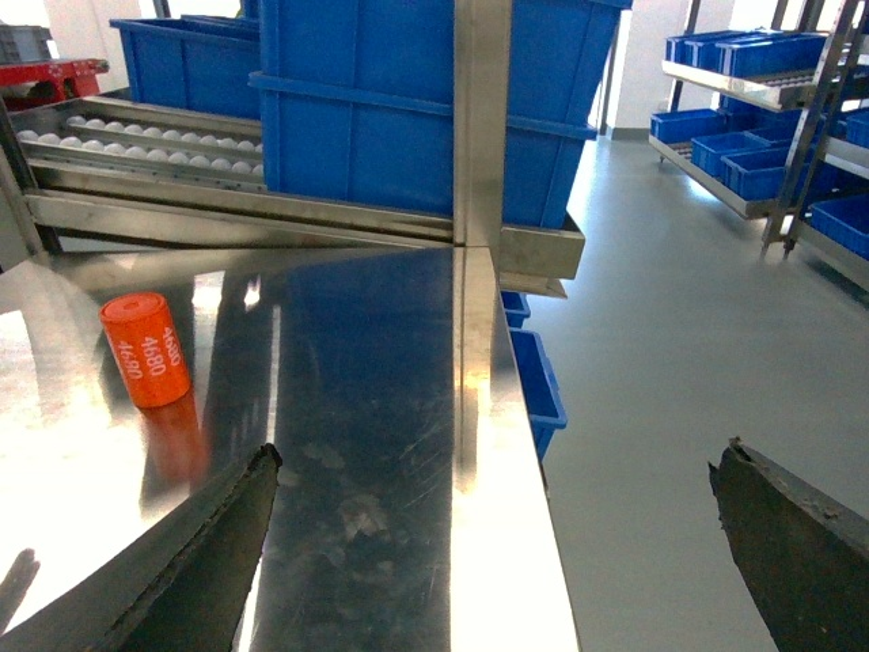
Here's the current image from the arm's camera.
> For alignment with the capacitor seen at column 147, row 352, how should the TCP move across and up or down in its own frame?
It's 24.4 centimetres left and 14.9 centimetres down.
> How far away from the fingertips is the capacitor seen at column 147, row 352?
Looks like 39.8 centimetres.
